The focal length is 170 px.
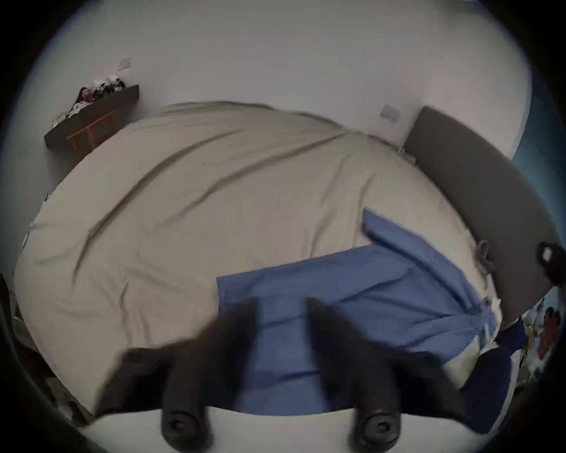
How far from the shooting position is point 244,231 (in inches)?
10.38

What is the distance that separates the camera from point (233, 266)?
220mm

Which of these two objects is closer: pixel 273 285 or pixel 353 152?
pixel 273 285

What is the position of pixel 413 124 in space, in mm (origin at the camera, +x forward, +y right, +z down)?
(931, 1075, -854)

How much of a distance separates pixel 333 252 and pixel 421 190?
0.76 m

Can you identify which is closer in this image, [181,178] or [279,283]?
[279,283]

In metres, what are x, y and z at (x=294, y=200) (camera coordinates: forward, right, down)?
(0.342, 0.023, -0.055)

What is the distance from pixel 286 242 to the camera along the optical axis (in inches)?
10.53

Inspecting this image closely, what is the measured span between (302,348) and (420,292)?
21.6 cm

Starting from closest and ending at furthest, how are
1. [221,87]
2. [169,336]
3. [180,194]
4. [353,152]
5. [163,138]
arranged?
[169,336], [180,194], [163,138], [353,152], [221,87]

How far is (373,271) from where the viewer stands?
0.20 m

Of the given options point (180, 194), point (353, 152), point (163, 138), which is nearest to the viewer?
point (180, 194)

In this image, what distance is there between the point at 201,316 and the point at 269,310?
0.09m

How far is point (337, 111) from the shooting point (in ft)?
3.24

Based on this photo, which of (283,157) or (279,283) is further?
(283,157)

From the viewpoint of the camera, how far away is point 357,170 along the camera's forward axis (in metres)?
0.54

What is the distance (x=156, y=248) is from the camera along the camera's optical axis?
0.21 m

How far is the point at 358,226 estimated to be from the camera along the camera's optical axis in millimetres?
333

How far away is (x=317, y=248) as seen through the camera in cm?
27.2

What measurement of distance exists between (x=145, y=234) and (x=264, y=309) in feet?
0.75

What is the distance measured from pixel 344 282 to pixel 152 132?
804mm

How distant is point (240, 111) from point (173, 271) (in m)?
0.95

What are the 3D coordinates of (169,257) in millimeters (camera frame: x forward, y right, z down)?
(204, -165, 44)
